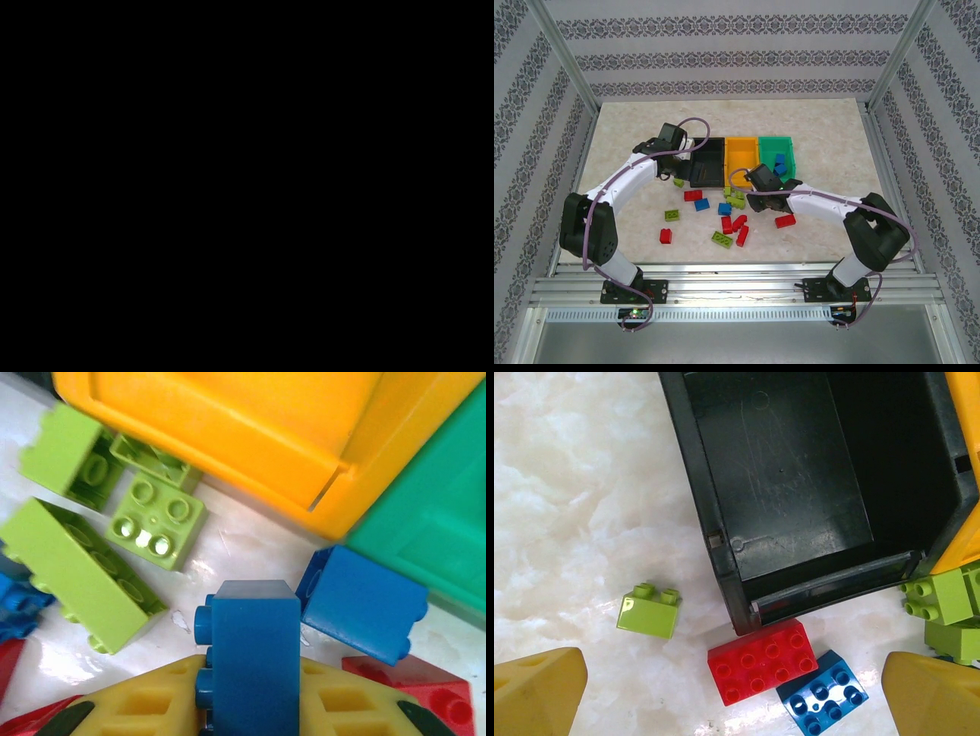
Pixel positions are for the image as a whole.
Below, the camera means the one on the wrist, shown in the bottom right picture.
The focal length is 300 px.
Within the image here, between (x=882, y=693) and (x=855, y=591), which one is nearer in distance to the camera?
(x=855, y=591)

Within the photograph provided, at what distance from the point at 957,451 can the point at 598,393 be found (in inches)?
8.16

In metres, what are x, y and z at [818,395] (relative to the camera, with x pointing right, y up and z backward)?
(0.059, 0.110, -0.201)

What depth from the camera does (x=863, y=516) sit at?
0.203 meters

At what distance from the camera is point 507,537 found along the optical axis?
19.3cm

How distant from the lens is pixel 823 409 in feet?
0.661

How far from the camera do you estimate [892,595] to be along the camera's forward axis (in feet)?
0.684

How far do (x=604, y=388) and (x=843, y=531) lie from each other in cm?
18.6

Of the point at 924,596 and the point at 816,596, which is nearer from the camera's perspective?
the point at 816,596

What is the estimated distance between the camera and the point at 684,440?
0.119m

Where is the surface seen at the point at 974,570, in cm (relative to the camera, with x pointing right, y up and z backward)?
(15.1, -0.9, -18.5)

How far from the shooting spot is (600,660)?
197 millimetres

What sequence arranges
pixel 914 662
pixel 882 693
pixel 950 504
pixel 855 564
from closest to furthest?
1. pixel 914 662
2. pixel 950 504
3. pixel 855 564
4. pixel 882 693

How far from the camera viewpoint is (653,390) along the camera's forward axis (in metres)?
0.198

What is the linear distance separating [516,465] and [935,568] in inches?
10.51

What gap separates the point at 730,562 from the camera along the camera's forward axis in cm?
12.4

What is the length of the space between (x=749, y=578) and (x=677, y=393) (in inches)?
4.66
